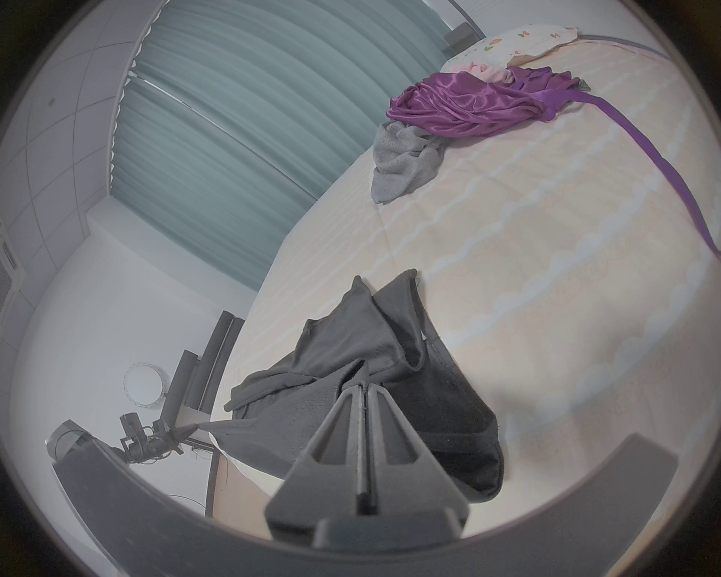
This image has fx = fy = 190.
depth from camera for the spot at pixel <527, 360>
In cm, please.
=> 9.6 cm.
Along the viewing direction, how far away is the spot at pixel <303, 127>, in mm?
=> Around 1162 mm.
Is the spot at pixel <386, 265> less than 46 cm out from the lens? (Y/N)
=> Y
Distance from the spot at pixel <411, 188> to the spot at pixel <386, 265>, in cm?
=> approx 16.2 cm
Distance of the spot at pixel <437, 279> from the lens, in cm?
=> Close to 18.7 cm.
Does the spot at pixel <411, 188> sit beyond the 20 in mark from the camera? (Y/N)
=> N
